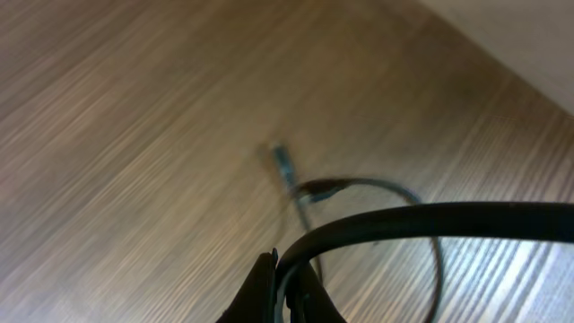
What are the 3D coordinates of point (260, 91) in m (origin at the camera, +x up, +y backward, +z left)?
(0.075, -0.313, 0.025)

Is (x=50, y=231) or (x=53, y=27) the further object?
(x=53, y=27)

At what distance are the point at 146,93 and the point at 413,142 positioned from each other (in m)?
0.289

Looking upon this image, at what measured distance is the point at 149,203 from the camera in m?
0.280

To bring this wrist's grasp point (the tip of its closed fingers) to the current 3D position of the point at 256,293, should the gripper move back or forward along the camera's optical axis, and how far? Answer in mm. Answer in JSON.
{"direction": "back", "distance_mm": 30}

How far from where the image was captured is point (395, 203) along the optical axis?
0.991 feet

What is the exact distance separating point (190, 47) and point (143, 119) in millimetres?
94

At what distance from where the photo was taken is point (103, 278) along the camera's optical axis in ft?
0.863

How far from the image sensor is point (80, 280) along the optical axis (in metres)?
0.261

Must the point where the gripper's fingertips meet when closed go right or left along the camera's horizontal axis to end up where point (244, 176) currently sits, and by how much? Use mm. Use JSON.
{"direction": "left", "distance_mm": 40}

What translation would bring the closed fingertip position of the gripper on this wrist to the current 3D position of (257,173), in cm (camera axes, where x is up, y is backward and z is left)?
(2.2, -20.0, 2.6)

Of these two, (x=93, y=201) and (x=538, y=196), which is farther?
(x=538, y=196)

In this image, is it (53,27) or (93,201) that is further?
(53,27)

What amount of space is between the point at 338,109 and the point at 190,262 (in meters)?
0.216

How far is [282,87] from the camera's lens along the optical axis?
31.6 centimetres

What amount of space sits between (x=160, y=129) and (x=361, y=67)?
0.750 feet

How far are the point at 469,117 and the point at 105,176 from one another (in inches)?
15.52

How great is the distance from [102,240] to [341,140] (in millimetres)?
253

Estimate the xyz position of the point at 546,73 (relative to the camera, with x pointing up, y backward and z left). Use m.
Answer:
(0.100, -0.330, -0.300)

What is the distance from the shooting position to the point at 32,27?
12.01 inches

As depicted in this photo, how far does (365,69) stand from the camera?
1.081 ft

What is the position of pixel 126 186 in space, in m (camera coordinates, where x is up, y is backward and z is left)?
(-0.025, -0.281, 0.154)

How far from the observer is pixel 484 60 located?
0.347 m

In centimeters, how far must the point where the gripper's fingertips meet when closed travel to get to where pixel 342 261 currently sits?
20.9

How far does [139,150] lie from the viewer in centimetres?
28.9
